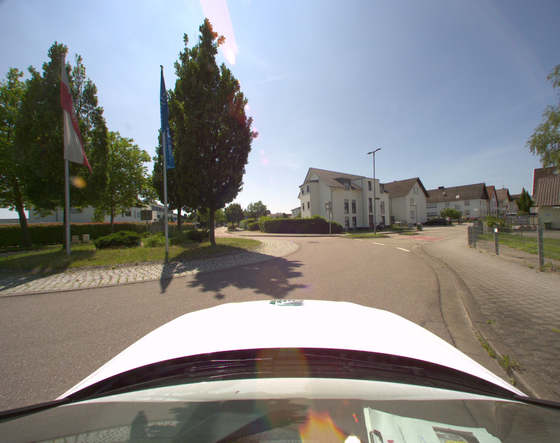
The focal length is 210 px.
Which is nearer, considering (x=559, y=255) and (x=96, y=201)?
(x=559, y=255)

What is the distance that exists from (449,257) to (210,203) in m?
10.3

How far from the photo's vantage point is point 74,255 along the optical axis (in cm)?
844

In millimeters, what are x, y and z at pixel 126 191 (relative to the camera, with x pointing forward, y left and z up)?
(22330, 16753, 2985)

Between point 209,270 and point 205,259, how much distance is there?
5.55 feet

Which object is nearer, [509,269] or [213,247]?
[509,269]

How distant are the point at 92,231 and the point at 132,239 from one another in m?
26.3

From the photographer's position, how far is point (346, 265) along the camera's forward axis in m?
6.97

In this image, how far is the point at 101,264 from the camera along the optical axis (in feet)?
22.9

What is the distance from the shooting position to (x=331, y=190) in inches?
1256

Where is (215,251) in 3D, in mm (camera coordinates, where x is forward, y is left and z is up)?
(9023, 2950, -1336)

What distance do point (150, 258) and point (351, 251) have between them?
27.7 feet

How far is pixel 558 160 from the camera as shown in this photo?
1369 cm

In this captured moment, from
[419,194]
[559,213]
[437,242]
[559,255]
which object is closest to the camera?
[559,255]

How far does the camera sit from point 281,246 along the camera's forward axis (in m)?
11.9

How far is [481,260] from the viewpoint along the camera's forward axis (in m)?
7.12

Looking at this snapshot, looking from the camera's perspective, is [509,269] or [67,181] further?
[67,181]

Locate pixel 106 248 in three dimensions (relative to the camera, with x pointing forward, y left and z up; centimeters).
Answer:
(999, 847, -134)

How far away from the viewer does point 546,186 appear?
26.7 m

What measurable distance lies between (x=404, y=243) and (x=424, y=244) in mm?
1220

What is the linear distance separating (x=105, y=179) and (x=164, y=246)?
15.3 feet

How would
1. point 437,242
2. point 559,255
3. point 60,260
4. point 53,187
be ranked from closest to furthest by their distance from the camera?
point 559,255 < point 60,260 < point 53,187 < point 437,242

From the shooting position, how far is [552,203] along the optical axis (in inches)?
947
